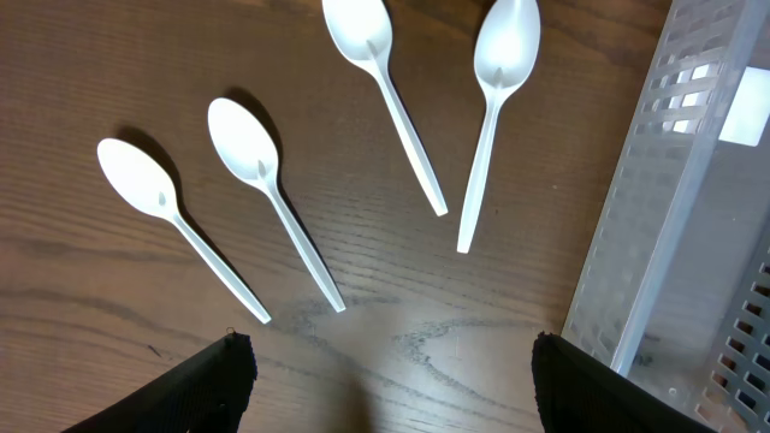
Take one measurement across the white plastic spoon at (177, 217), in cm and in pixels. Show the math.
Actual size ~ 14.4 cm
Edge pixels: (101, 141), (251, 291)
Apparent size = sqrt((251 - 101)**2 + (291 - 141)**2) = 212 px
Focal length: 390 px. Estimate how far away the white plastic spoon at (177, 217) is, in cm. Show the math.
Depth = focal length * actual size / apparent size = 390 * 14.4 / 212 = 26.5 cm
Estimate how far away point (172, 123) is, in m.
0.27
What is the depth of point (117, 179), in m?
0.27
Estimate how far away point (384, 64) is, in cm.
24.8
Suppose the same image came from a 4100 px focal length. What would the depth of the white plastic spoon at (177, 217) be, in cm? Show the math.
Depth = focal length * actual size / apparent size = 4100 * 14.4 / 212 = 278.5 cm
